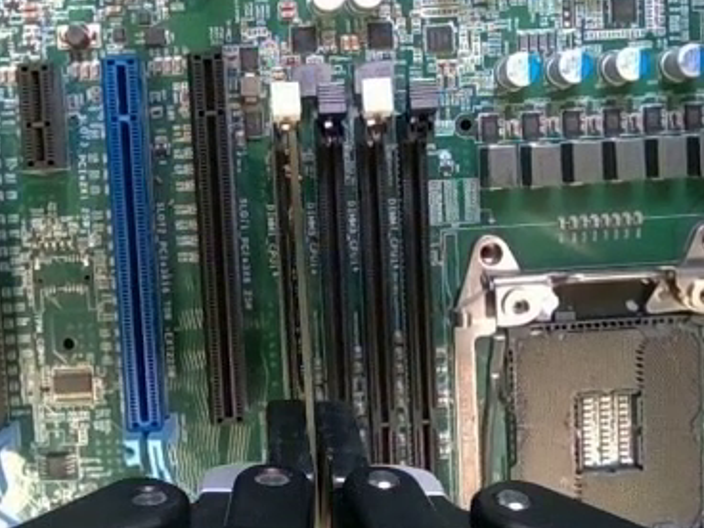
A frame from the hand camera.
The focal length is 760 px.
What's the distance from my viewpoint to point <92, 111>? 18.0 cm
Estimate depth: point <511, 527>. 10.4 cm
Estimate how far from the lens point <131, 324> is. 18.0 cm
